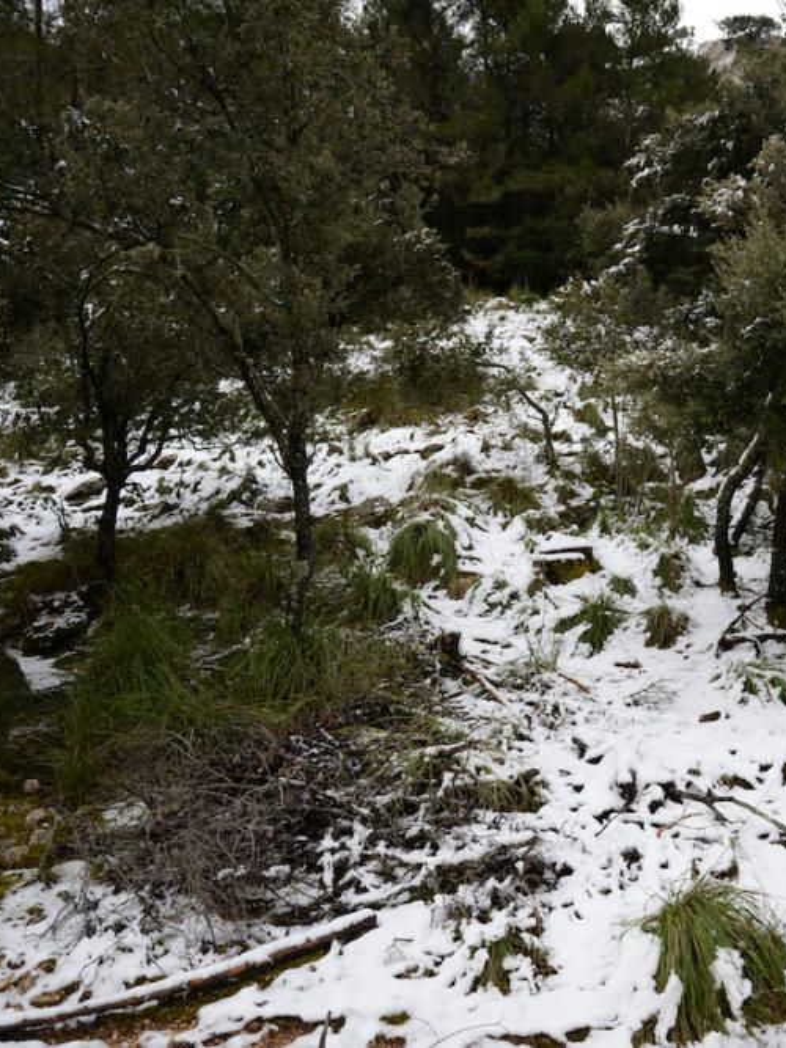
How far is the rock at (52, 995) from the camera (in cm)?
286.9
